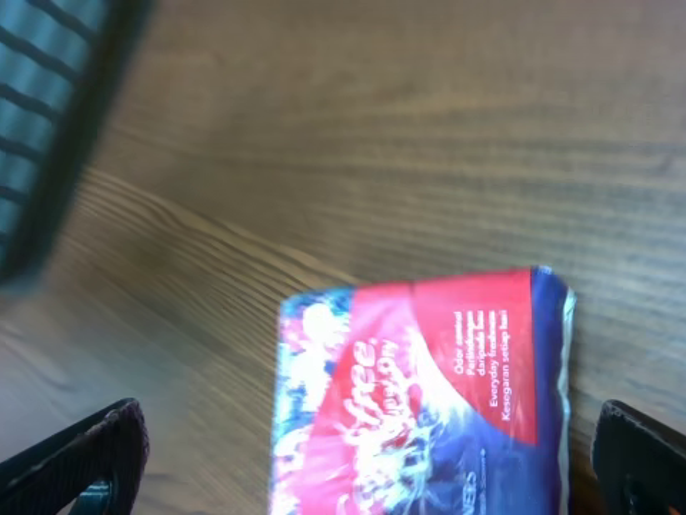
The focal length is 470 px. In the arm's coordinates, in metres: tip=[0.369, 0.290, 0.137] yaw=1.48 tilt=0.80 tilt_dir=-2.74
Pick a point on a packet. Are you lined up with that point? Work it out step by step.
Packet: pixel (423, 386)
Going straight down, the gripper lands at: (467, 404)
Offset right in the image ≈ -0.016 m
Offset up in the image ≈ 0.006 m
Image right, in the arm's axes = (cos(yaw), sin(yaw)) = (cos(1.48), sin(1.48)) = (0.091, 0.996)
Image up, in the arm's axes = (-sin(yaw), cos(yaw)) = (-0.996, 0.091)
Move = offset right × image right + offset up × image up = -0.016 × (0.091, 0.996) + 0.006 × (-0.996, 0.091) = (-0.007, -0.015) m
Target = tip + move = (0.369, 0.290) + (-0.007, -0.015) = (0.362, 0.275) m
Length of the move = √((-0.007)² + (-0.015)²) = 0.017 m
Lined up (within 0.02 m)? 0.017 < 0.02, so yes
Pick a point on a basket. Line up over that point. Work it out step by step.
Basket: pixel (0, 129)
Going straight down, the gripper lands at: (467, 404)
Offset right in the image ≈ -0.339 m
Offset up in the image ≈ 0.187 m
Image right, in the arm's axes = (cos(yaw), sin(yaw)) = (cos(1.48), sin(1.48)) = (0.091, 0.996)
Image up, in the arm's axes = (-sin(yaw), cos(yaw)) = (-0.996, 0.091)
Move = offset right × image right + offset up × image up = -0.339 × (0.091, 0.996) + 0.187 × (-0.996, 0.091) = (-0.217, -0.321) m
Target = tip + move = (0.369, 0.290) + (-0.217, -0.321) = (0.152, -0.031) m
Length of the move = √((-0.217)² + (-0.321)²) = 0.387 m
Lined up to begin with (within 0.02 m)? 0.387 ≥ 0.02, so no
